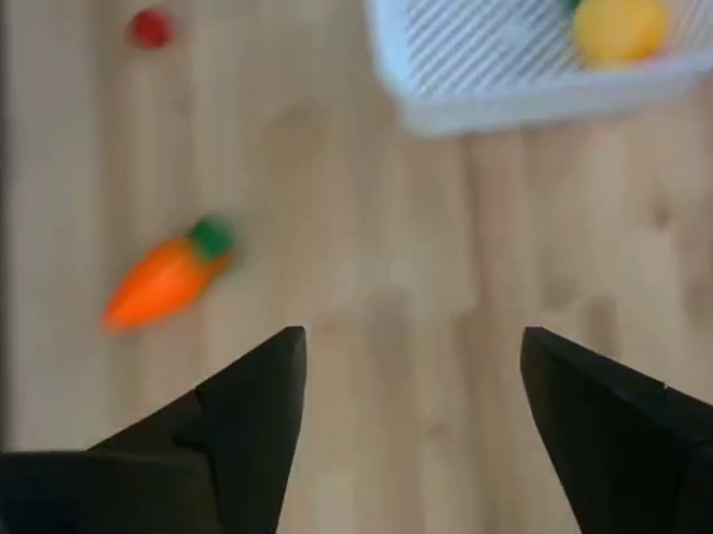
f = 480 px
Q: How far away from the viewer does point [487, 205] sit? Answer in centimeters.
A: 31.6 centimeters.
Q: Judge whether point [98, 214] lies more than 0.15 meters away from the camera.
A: Yep.
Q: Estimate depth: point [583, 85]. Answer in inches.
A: 9.6 inches.
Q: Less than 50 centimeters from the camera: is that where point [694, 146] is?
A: Yep.
